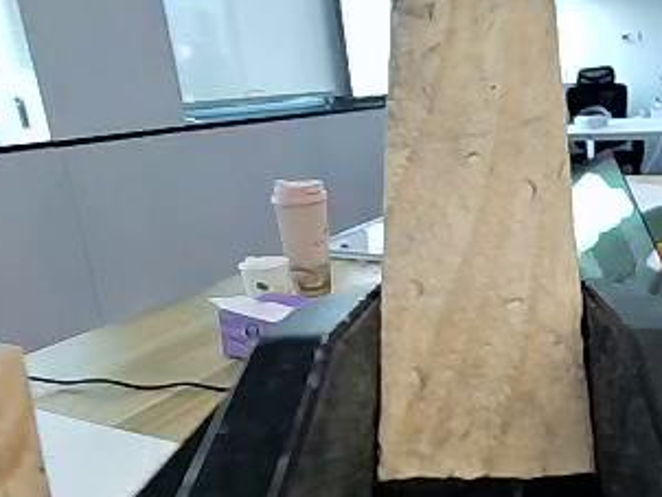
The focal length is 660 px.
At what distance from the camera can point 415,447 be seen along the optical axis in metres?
0.082

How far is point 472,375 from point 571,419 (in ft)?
0.045

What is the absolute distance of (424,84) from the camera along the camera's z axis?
3.99 inches

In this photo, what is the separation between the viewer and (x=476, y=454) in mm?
80

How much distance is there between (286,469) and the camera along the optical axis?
0.060 meters

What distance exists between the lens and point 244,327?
2.605 ft

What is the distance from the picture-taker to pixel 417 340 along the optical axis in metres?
0.087

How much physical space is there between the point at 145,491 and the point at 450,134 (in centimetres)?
6.1

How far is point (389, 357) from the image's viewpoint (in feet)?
0.286

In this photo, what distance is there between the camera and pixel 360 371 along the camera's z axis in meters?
0.079

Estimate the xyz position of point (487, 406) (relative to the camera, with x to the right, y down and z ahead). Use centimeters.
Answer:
(2.0, 2.0, 8.2)

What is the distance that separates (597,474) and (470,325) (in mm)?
25

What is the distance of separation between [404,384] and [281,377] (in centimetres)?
2.2

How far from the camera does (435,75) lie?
101 mm

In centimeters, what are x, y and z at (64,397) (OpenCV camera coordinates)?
(-28.6, 16.6, 80.8)

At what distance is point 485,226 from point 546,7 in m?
0.038

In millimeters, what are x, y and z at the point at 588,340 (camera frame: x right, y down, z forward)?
(33, 12, 80)
